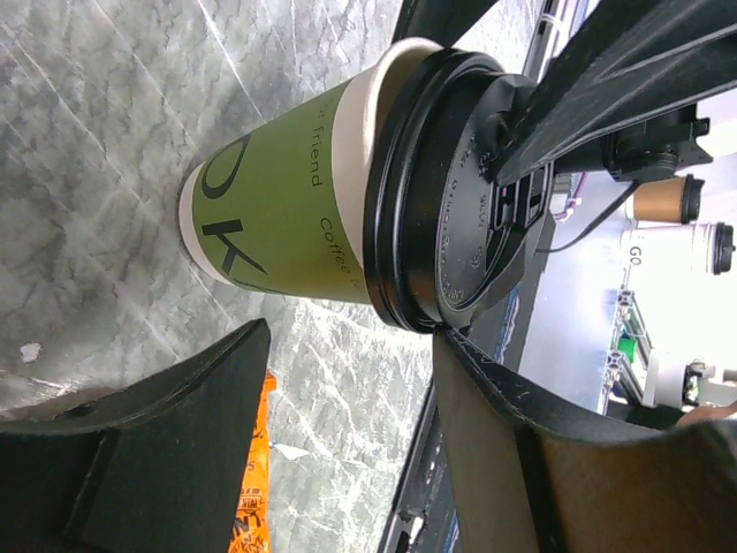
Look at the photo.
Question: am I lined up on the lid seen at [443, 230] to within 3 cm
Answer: No

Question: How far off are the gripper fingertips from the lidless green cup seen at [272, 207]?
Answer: 4.7 cm

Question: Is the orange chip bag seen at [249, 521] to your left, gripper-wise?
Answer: Yes

